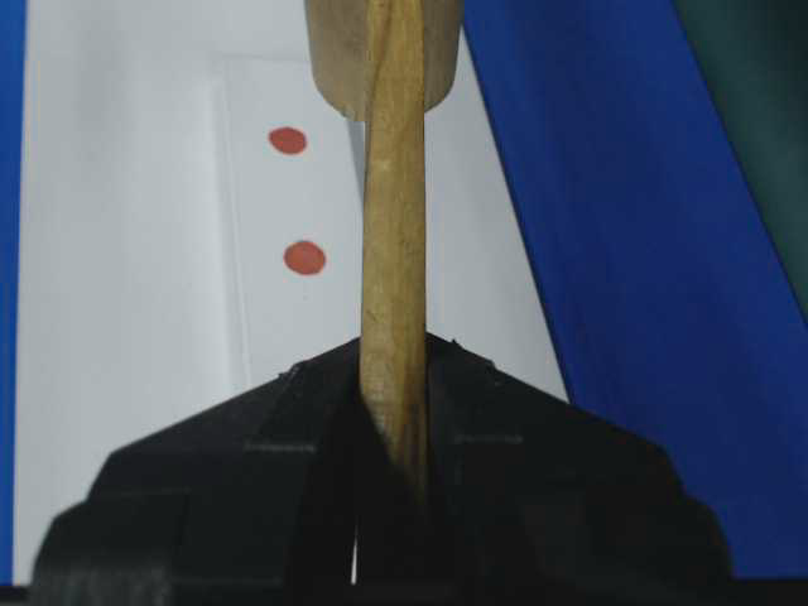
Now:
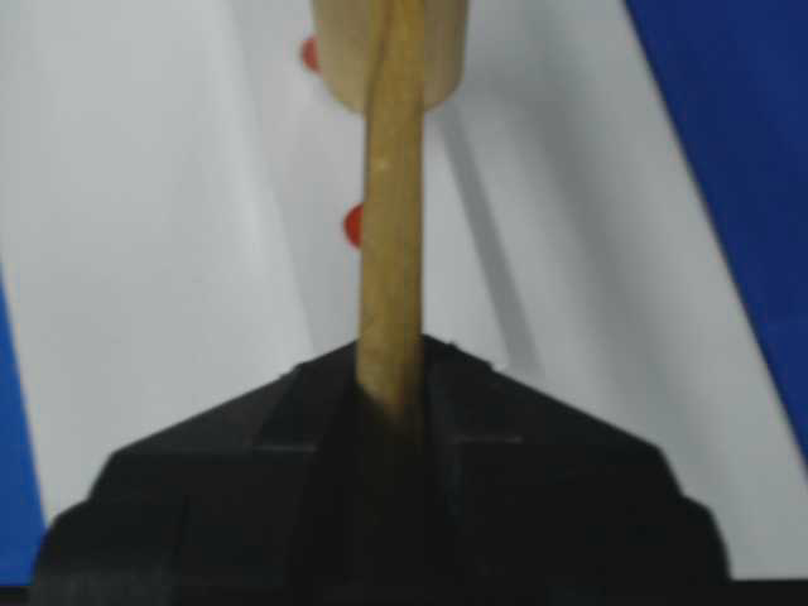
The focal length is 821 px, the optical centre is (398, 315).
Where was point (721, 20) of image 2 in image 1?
[606, 277]
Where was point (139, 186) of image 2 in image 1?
[145, 327]
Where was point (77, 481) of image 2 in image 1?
hidden
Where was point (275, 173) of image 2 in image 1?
[256, 335]
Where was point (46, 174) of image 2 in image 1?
[72, 307]
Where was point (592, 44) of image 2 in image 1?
[509, 278]
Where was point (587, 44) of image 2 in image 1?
[505, 278]
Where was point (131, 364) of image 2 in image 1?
hidden
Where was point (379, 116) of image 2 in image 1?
moved
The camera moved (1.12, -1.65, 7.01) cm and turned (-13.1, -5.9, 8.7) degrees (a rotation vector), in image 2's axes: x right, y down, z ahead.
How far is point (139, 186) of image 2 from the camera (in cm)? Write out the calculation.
In image 1: (145, 327)
Lens distortion: small
Corrected for the turn = (145, 327) rotated by (13.1, 5.9, -8.7) degrees = (222, 171)
Parallax in x = 222 - 139 = 83 px
Pixels from centre = 222 - 398 = -176 px
Depth = (focal length * move right - pixels from centre * move ahead) / parallax = (821 * 1.12 - (-176) * 7.01) / 83 = (919.52 - (-1233.76)) / 83 = 2153.28 / 83 = 25.9 cm
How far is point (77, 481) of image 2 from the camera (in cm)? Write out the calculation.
In image 1: hidden, so can't triangulate
Depth ~ 23.7 cm
